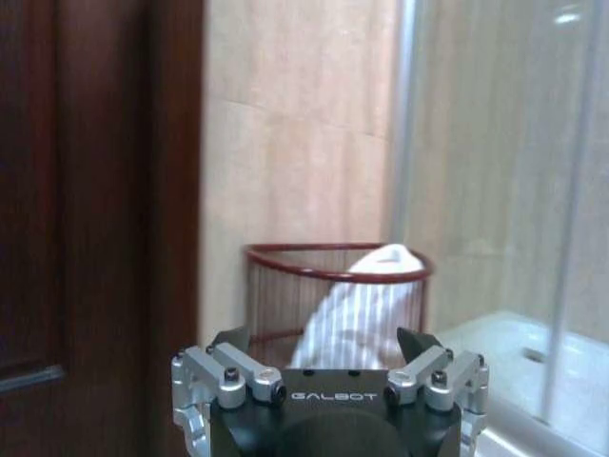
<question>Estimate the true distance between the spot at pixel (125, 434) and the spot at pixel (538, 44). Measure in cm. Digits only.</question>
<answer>97.4</answer>
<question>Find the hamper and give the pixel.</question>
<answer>(279, 303)</answer>
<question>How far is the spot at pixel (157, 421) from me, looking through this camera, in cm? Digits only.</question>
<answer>53.7</answer>
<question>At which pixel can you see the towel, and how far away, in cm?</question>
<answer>(358, 309), 49.6 cm</answer>
